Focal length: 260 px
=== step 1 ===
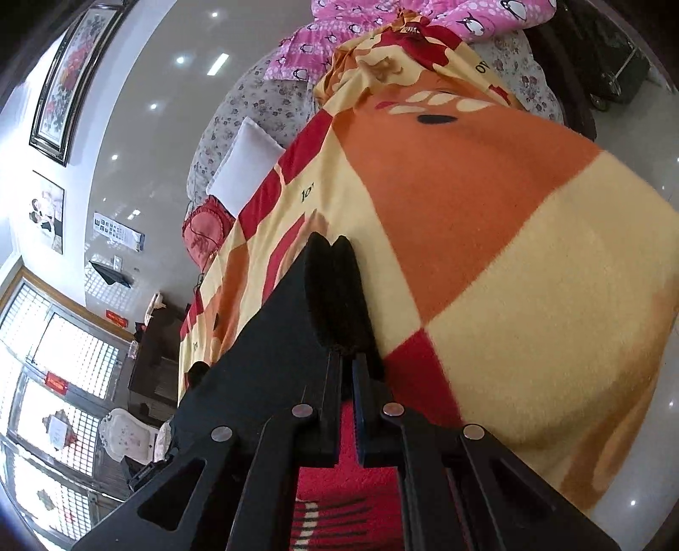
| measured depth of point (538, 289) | 2.7in |
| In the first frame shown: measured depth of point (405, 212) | 5.8in |
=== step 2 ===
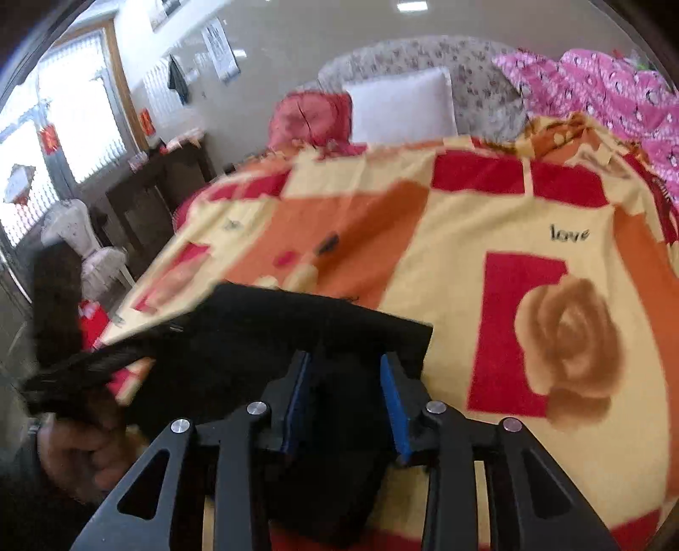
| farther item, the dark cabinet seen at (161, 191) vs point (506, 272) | the dark cabinet seen at (161, 191) |
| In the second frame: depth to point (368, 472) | 4.1in |
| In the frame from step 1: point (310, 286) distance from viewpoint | 6.2in |
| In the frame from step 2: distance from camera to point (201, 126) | 57.5in |
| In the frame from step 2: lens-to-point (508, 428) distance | 2.4in |
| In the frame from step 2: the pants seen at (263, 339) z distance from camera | 6.2in |
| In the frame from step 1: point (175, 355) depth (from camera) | 91.0in |
